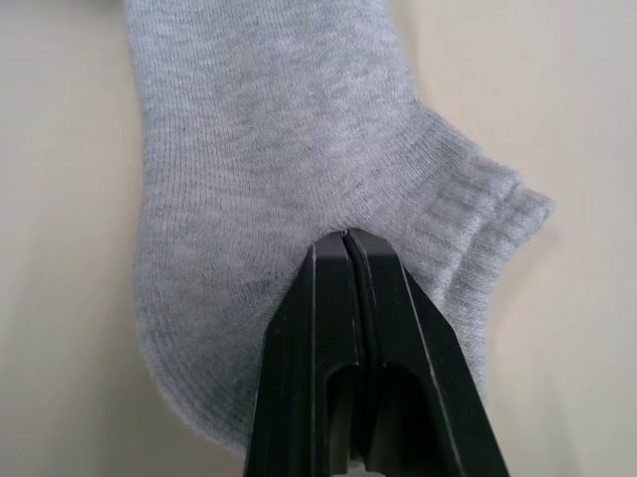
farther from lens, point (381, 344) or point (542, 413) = point (542, 413)
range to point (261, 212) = 96 mm
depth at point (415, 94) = 109 mm
